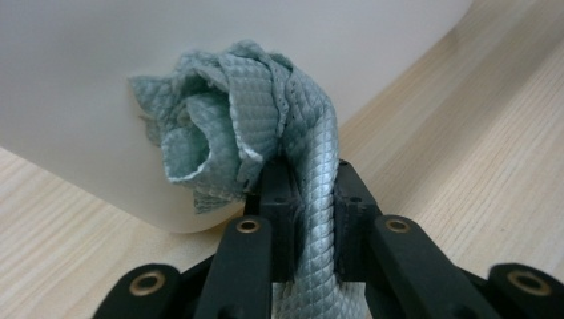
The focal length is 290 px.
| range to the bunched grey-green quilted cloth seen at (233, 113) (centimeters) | 8.3 |
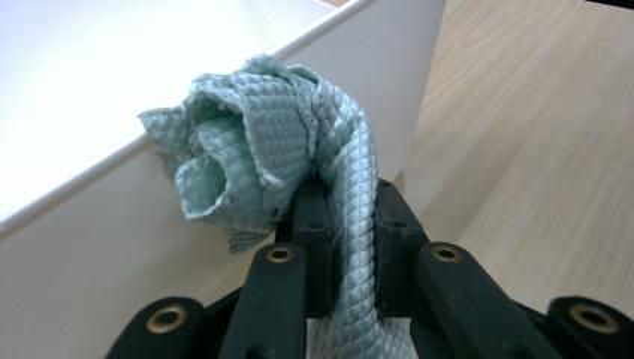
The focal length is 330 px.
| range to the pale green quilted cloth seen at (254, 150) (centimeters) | 8.2 |
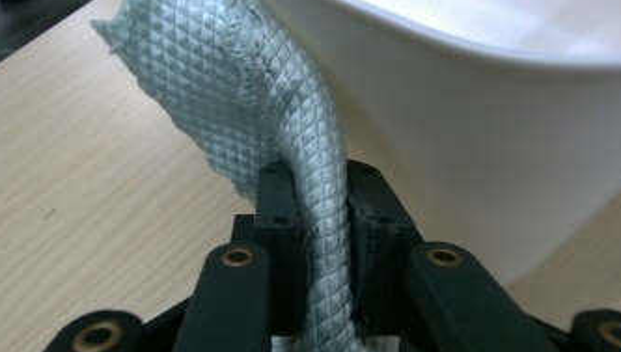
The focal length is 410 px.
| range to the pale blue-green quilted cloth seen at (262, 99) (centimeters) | 9.2 |
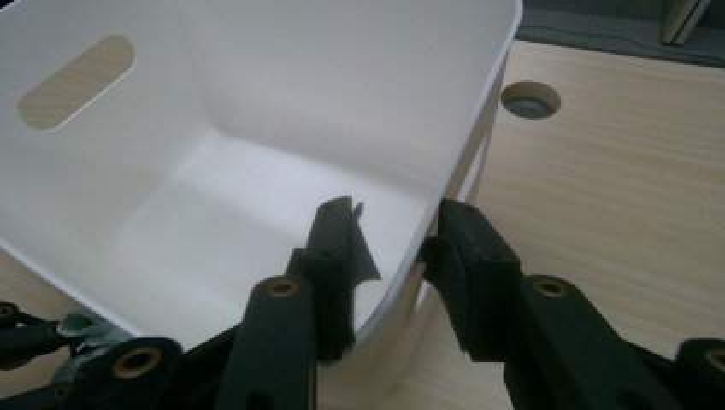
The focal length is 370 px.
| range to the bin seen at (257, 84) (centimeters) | 29.5 |
